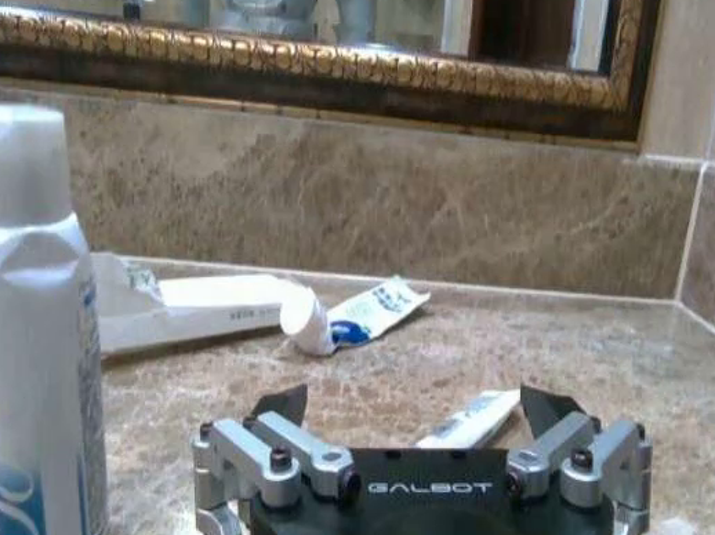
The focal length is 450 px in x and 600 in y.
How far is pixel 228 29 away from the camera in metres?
0.431

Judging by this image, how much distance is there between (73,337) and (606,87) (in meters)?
0.463

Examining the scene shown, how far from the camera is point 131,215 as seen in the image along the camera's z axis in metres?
0.481

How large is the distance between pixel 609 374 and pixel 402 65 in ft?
0.897

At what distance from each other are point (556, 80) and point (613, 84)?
61 mm

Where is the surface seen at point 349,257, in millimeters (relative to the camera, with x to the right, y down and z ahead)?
(-8, -8, 480)

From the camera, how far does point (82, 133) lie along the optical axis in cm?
46.2

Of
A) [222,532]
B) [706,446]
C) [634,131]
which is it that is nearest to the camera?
[222,532]

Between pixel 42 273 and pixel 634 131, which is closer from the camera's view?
pixel 42 273

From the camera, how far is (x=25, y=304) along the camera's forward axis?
165 millimetres

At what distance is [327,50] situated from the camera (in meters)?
0.424

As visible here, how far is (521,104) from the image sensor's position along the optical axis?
43.4 centimetres

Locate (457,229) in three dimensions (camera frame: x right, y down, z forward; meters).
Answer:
(0.106, -0.030, 0.469)

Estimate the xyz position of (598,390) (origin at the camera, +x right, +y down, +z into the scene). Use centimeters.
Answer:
(18.4, 7.1, 33.0)

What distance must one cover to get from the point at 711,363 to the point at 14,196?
488 mm

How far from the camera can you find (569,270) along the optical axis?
47.8cm

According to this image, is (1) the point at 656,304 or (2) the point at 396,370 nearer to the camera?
(2) the point at 396,370

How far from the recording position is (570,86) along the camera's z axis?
1.396ft

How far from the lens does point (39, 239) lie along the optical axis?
167 millimetres

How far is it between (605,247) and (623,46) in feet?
0.518

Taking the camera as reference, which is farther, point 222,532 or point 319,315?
point 319,315

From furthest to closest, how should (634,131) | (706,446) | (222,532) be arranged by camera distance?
(634,131), (706,446), (222,532)

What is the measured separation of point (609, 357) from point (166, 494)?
0.344 metres
